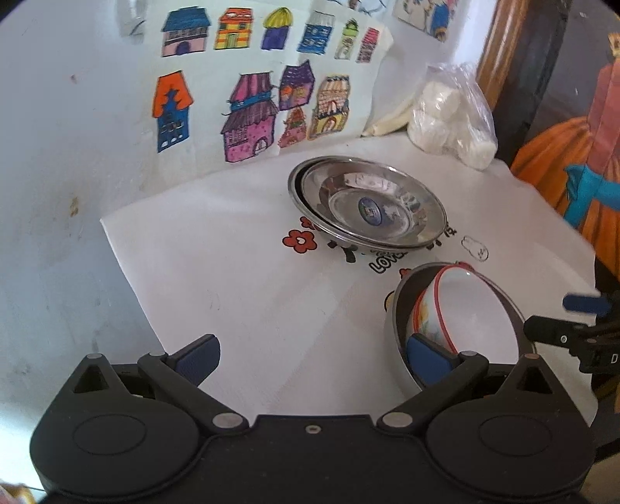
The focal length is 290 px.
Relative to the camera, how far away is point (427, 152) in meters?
0.50

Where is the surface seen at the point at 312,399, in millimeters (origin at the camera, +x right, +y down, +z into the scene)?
(0, 86, 175)

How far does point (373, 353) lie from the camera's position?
0.675 ft

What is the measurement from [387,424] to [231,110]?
1.065 feet

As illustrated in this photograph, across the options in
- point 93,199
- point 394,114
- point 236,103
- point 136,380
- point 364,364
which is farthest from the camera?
point 394,114

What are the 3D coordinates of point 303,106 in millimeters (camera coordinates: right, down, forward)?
(-11, -219, 348)

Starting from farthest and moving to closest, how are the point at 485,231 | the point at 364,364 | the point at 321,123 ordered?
the point at 321,123 > the point at 485,231 > the point at 364,364

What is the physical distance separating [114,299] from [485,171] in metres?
0.71

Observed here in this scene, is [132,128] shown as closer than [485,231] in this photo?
Yes

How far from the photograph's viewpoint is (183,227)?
25.2 cm

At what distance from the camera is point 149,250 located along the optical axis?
0.23 meters

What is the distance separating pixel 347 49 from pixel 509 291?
0.39 meters

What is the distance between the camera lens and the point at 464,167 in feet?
1.65

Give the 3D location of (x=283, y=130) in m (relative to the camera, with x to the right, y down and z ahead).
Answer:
(-0.039, -0.182, 0.354)

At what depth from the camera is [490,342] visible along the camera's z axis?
16.2 cm

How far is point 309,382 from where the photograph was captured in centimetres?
18.3

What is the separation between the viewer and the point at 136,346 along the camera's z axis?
37.9 centimetres

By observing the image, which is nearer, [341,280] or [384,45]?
[341,280]

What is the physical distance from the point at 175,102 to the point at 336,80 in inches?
9.50

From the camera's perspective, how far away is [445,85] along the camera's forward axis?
0.42 meters

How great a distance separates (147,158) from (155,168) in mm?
17

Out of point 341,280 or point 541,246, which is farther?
point 541,246

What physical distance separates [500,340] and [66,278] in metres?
0.41
